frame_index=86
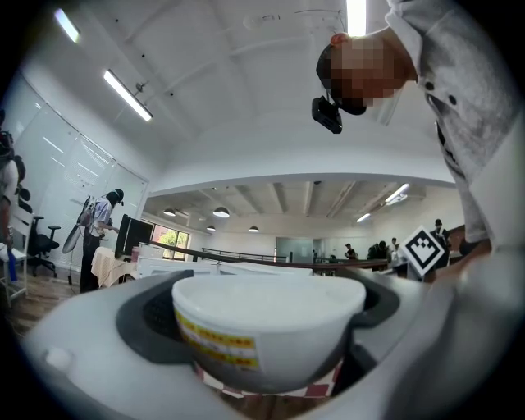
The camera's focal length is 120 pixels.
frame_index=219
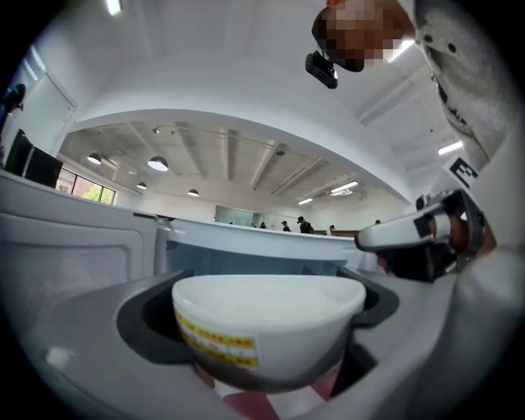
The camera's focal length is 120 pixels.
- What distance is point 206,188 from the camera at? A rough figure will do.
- Measured from the camera, point 206,188 is 5.6 m away.
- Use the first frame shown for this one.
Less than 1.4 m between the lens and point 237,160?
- no
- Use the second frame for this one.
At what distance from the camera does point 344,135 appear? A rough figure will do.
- The distance between the camera and point 344,135 comes out to 1.6 m.
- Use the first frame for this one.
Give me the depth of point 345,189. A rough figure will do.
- Seen from the camera, point 345,189 lies at a depth of 4.0 m.
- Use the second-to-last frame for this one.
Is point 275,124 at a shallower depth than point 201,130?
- yes
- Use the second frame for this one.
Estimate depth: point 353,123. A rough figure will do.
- Point 353,123 is at a depth of 1.7 m.
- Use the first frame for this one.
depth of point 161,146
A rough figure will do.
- Point 161,146 lies at roughly 2.6 m from the camera.
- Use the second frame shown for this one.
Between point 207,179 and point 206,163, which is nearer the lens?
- Weighing point 206,163 against point 207,179 for camera distance, the nearer is point 206,163.
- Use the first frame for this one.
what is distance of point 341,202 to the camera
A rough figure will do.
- The distance between the lens and point 341,202 is 4.6 m.
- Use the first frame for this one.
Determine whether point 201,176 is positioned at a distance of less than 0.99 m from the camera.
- no
